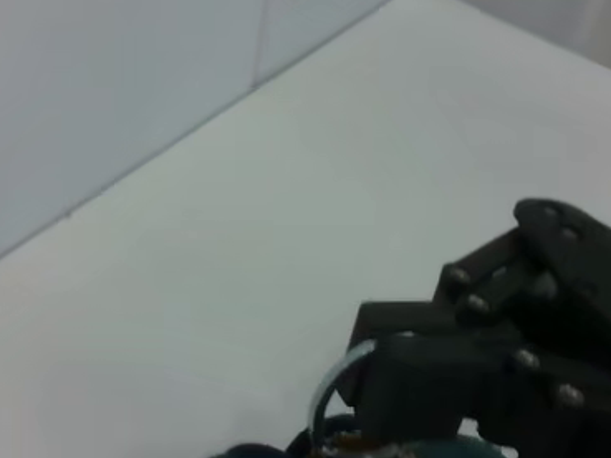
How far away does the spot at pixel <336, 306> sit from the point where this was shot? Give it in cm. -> around 51.2 cm
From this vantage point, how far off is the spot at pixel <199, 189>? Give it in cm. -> around 56.0 cm
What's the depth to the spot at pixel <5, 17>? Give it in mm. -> around 411 mm
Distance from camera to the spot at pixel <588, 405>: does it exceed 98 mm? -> yep
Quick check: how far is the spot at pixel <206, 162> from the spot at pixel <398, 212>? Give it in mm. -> around 113 mm
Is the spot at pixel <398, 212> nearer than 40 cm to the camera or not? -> nope
